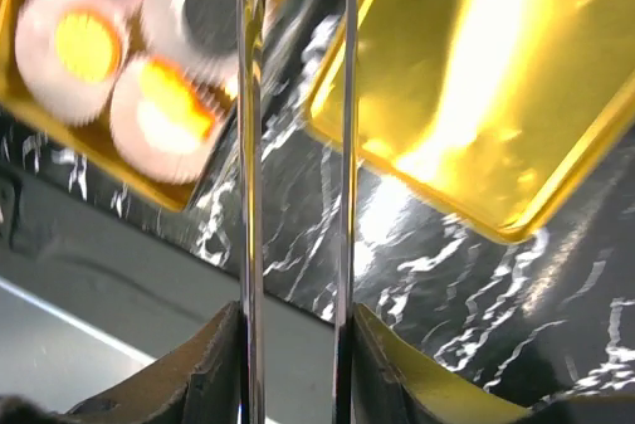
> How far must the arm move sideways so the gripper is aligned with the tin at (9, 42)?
198 millimetres to the left, approximately.
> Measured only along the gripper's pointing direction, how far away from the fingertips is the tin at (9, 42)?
Still 244 millimetres.
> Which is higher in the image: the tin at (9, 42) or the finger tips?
In the image, the tin at (9, 42) appears higher than the finger tips.
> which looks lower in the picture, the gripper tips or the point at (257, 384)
In the picture, the point at (257, 384) appears lower than the gripper tips.
